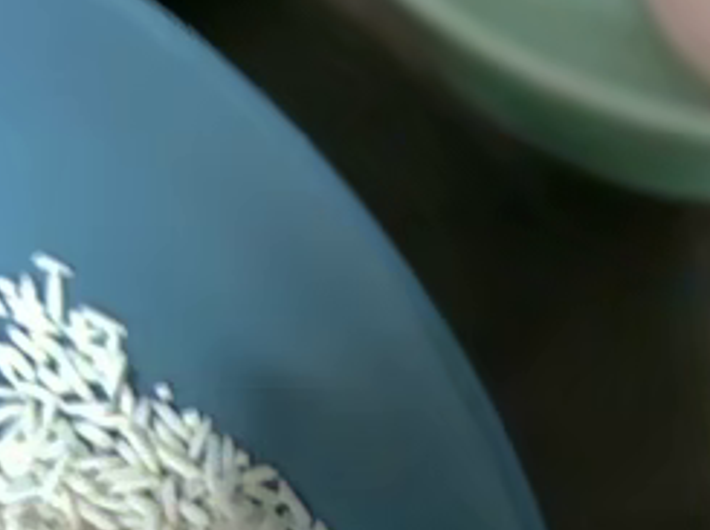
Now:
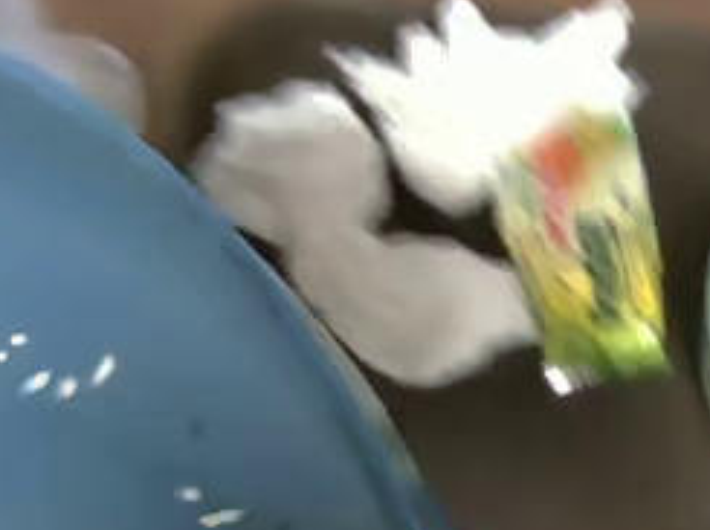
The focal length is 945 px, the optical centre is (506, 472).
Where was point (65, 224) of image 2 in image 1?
out of view
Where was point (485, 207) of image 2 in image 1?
out of view
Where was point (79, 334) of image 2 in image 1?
out of view
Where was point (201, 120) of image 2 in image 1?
out of view
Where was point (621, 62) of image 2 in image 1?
out of view
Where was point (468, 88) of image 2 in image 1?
out of view
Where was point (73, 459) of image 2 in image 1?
out of view
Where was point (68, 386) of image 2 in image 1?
out of view
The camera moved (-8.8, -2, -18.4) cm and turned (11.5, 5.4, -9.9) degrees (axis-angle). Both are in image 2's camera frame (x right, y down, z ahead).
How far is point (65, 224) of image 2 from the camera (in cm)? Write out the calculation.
In image 1: out of view, so can't triangulate
Estimated depth ≈ 12.1 cm
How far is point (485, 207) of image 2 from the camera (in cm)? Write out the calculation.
In image 1: out of view, so can't triangulate
Estimated depth ≈ 32.8 cm
